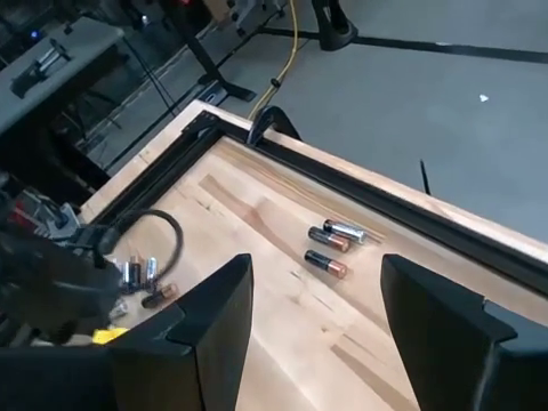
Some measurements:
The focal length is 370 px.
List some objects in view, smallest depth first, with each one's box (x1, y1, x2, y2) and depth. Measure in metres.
1. copper-top battery: [304, 250, 348, 279]; 0.375 m
2. silver battery: [323, 219, 366, 244]; 0.390 m
3. copper-top battery: [307, 227, 350, 252]; 0.394 m
4. copper-top battery: [140, 283, 178, 309]; 0.470 m
5. silver battery: [146, 257, 158, 283]; 0.517 m
6. black clamp: [245, 106, 301, 146]; 0.572 m

